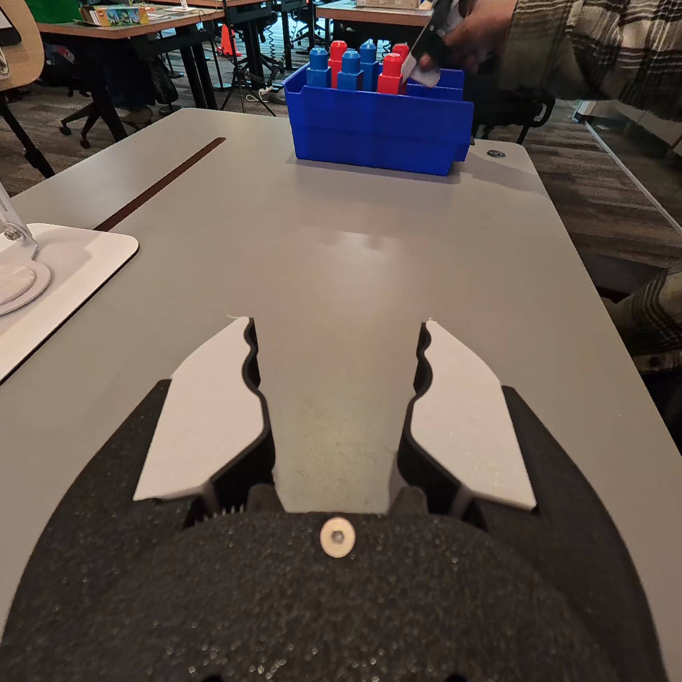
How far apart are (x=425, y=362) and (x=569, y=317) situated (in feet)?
0.924

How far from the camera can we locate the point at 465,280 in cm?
32.0

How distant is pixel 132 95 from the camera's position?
2.187m

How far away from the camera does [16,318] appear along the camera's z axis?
0.261 m

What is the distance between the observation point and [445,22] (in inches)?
15.84

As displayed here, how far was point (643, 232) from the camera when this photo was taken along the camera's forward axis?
178.1cm

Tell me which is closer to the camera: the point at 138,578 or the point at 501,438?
the point at 138,578

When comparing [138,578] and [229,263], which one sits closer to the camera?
[138,578]

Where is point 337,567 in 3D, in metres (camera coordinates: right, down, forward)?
(-0.001, 0.036, 0.046)

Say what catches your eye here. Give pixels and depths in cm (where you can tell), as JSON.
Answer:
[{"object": "grey table", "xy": [332, 258], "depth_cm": 33.7}, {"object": "blue bin", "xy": [376, 133], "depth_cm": 45.0}, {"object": "plaid sleeve", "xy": [649, 324], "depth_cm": 32.1}, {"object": "clear stand", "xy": [66, 265]}]

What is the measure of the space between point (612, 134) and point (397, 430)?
167.26 inches

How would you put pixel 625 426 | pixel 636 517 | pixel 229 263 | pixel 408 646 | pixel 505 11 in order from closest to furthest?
pixel 408 646 → pixel 636 517 → pixel 625 426 → pixel 229 263 → pixel 505 11

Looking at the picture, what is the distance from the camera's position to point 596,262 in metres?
0.426

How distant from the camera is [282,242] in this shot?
1.157ft

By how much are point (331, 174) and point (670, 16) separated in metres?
0.418

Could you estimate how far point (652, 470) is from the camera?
0.659 ft

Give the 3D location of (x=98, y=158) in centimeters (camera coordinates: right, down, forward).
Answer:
(-40.6, -30.6, 47.9)

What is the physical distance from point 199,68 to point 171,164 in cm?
306.2
